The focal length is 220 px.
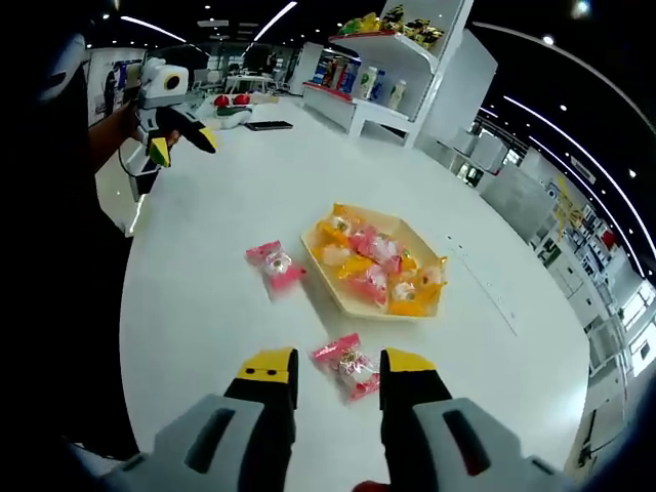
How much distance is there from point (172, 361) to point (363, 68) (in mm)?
1319

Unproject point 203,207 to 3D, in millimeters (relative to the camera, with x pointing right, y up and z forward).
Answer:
(-216, 63, 296)

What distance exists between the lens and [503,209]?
106.5 centimetres

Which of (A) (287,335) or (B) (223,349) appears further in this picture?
(A) (287,335)

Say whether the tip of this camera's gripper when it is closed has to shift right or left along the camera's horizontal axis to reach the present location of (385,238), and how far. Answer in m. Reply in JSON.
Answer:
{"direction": "right", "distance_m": 0.054}

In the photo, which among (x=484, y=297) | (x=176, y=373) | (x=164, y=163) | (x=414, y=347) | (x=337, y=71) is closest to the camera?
(x=176, y=373)

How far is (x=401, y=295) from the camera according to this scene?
0.253 metres

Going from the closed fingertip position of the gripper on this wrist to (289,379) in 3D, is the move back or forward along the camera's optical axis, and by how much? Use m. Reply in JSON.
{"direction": "back", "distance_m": 0.055}

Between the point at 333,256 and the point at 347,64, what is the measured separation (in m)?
1.216

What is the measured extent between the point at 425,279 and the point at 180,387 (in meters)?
0.317

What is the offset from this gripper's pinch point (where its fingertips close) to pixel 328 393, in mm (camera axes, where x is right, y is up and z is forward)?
(-20, -83, 43)

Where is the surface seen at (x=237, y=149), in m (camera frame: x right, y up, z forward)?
(-0.261, 0.254, 0.478)

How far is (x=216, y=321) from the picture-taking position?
187 millimetres

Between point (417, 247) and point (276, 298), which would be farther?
point (417, 247)

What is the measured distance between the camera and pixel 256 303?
8.58 inches

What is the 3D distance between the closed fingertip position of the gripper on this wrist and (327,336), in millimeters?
99

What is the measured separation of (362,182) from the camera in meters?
0.510

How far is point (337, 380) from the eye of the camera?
183 millimetres

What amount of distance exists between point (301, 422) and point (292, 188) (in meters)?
0.381

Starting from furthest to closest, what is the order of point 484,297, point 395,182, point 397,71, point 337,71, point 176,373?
point 337,71, point 397,71, point 395,182, point 484,297, point 176,373

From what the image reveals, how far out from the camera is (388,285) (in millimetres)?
264

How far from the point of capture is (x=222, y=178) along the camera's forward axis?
0.367 meters

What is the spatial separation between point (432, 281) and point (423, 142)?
107.75 inches

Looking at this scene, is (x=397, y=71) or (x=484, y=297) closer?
(x=484, y=297)

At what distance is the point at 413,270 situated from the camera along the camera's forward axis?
0.317 m

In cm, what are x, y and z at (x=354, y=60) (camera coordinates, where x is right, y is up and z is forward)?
(9.0, 103.1, 86.8)

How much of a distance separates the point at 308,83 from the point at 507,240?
136.3cm
